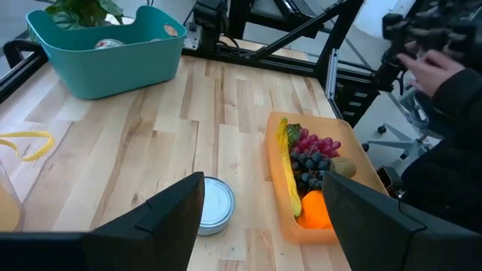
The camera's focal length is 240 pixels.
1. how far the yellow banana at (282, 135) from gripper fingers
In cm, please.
35.3 cm
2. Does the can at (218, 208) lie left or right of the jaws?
left
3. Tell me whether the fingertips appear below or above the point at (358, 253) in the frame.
above
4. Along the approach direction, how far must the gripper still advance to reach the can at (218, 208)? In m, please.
0.206 m
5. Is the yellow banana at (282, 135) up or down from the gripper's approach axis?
down
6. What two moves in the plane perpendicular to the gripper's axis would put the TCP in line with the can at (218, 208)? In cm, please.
left: 4.7 cm / down: 16.5 cm
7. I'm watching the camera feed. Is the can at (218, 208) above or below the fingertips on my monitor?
below
